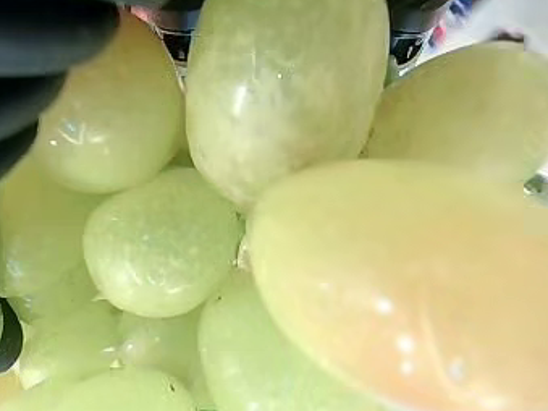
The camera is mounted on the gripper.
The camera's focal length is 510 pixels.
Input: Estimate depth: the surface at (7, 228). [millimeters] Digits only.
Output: 85
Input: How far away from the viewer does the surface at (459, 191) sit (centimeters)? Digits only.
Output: 6.7
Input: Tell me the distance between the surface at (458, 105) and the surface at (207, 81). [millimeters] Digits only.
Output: 38
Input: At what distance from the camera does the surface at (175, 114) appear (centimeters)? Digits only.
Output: 8.5
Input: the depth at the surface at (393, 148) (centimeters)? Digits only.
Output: 8.6
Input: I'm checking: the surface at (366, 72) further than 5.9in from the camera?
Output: no
